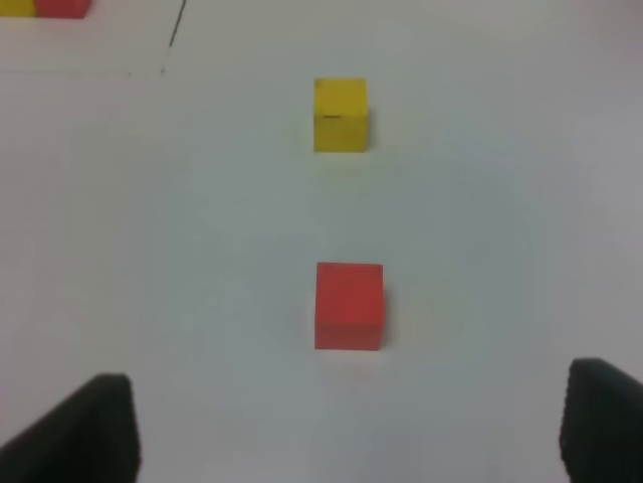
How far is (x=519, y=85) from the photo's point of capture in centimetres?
53.0

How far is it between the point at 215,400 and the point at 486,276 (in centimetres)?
19.5

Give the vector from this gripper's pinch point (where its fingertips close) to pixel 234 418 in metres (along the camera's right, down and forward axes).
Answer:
(-0.054, 0.072, 0.235)

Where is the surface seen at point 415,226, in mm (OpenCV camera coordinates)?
(66, -11, 439)

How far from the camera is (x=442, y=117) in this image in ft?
1.66

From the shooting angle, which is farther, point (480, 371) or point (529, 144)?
point (529, 144)

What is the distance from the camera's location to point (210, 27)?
567mm

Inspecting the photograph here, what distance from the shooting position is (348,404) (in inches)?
14.21

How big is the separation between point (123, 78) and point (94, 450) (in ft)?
1.57

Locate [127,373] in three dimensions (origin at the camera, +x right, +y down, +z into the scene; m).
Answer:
(-0.118, 0.079, 0.369)

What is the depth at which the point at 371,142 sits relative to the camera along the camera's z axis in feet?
1.60

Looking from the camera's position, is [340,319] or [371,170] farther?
[371,170]

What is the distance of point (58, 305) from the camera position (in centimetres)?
39.5

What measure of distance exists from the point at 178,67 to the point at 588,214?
354 millimetres

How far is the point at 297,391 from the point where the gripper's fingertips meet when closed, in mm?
252

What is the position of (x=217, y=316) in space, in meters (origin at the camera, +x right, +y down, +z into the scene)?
(-0.068, 0.048, 0.393)

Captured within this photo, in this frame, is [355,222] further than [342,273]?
Yes

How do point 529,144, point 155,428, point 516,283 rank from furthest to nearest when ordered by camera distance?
point 529,144 > point 516,283 > point 155,428

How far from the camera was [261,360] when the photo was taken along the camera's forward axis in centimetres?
37.6

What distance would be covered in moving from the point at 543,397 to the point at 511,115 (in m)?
0.24

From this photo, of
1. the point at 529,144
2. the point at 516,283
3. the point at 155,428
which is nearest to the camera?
the point at 155,428

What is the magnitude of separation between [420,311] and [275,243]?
11.0cm

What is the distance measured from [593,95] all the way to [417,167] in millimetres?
178

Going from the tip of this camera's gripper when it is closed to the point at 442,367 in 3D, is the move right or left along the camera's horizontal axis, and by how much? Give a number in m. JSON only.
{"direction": "right", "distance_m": 0.070}

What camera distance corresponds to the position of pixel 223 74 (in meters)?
0.53

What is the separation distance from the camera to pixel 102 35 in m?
0.56

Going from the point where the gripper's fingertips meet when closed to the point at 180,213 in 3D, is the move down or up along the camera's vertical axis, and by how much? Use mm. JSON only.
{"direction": "up", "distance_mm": 50}
